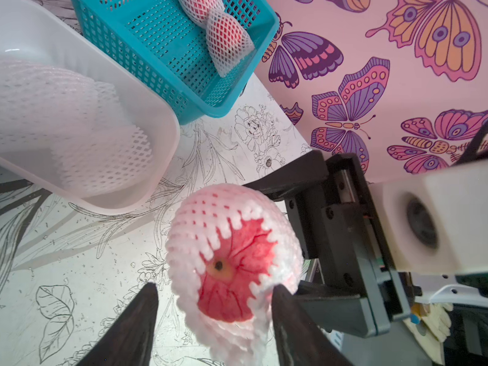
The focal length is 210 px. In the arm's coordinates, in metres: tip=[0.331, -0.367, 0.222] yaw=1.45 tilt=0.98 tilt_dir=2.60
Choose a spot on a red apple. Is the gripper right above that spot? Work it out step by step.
Red apple: pixel (233, 268)
Spot straight below the gripper: (216, 295)
Error right in the image ~ 0.006 m
Error up in the image ~ 0.011 m
Image right, in the arm's axes = (cos(yaw), sin(yaw)) = (cos(1.45), sin(1.45)) = (0.121, 0.993)
Image up, in the arm's axes = (-sin(yaw), cos(yaw)) = (-0.993, 0.121)
Move = error right * image right + error up * image up = 0.006 * (0.121, 0.993) + 0.011 * (-0.993, 0.121) = (-0.010, 0.007) m
New position = tip + move = (0.331, -0.367) + (-0.010, 0.007) = (0.321, -0.360) m
Distance to move = sqrt((-0.010)**2 + 0.007**2) = 0.012 m
Lined up (within 0.02 m)? 0.012 < 0.02, so yes
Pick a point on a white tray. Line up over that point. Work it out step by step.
White tray: pixel (155, 127)
Spot straight below the gripper: (216, 295)
Error right in the image ~ -0.004 m
Error up in the image ~ 0.187 m
Image right, in the arm's axes = (cos(yaw), sin(yaw)) = (cos(1.45), sin(1.45)) = (0.121, 0.993)
Image up, in the arm's axes = (-sin(yaw), cos(yaw)) = (-0.993, 0.121)
Move = error right * image right + error up * image up = -0.004 * (0.121, 0.993) + 0.187 * (-0.993, 0.121) = (-0.186, 0.019) m
New position = tip + move = (0.331, -0.367) + (-0.186, 0.019) = (0.145, -0.348) m
Distance to move = sqrt((-0.186)**2 + 0.019**2) = 0.187 m
Lined up before the move (within 0.02 m)? 0.187 >= 0.02, so no
